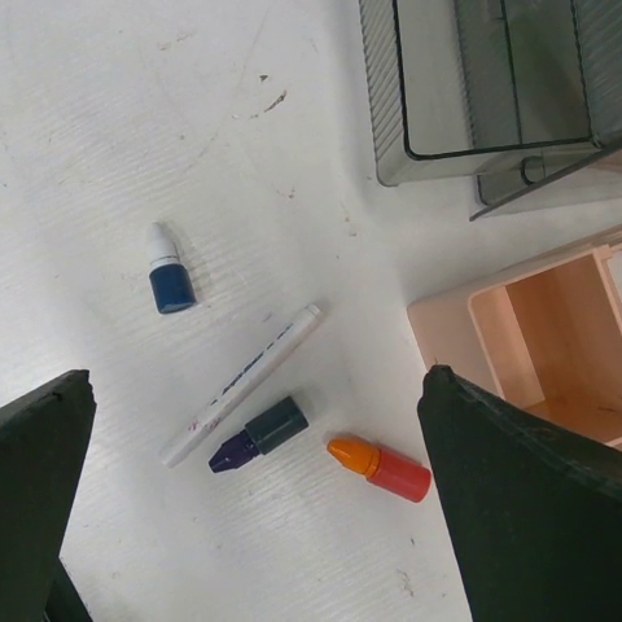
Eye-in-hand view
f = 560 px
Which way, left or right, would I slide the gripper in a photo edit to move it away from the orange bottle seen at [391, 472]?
left
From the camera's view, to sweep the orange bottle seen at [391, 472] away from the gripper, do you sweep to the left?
no
